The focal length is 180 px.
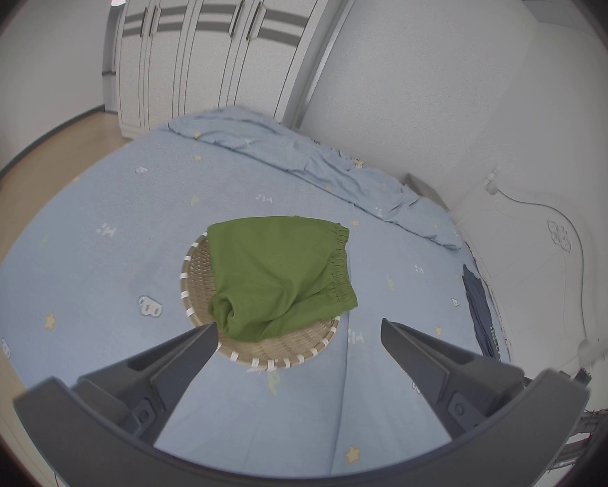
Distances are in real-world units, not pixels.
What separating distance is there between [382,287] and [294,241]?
1.082 feet

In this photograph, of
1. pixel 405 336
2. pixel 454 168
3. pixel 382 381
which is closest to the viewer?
pixel 405 336

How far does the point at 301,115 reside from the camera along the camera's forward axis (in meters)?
1.35

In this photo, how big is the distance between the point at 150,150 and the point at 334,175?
73.6 cm

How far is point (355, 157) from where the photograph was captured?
1570 mm

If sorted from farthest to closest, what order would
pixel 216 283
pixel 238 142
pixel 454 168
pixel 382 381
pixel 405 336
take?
1. pixel 454 168
2. pixel 238 142
3. pixel 382 381
4. pixel 216 283
5. pixel 405 336

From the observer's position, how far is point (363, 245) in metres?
0.57

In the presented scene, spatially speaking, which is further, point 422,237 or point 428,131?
point 428,131

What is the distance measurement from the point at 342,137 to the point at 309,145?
920mm

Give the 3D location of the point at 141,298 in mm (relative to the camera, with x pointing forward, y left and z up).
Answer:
(246, 292, -103)

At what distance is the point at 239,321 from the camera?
225 millimetres

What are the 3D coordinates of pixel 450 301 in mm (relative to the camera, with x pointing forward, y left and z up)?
(575, -578, -232)

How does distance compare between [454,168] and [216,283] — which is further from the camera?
[454,168]

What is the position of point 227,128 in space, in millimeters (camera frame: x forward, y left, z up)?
(654, 331, 496)

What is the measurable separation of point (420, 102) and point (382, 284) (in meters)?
1.61

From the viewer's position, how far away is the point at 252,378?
0.25 meters

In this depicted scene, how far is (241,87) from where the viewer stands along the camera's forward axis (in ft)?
2.77

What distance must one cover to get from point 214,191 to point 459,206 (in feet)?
5.73

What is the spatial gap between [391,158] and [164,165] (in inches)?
68.50

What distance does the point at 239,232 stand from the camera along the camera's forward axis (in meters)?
0.29

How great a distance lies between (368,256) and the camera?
54.7 centimetres

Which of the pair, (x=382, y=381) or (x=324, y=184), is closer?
(x=382, y=381)

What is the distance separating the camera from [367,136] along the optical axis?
4.604 ft
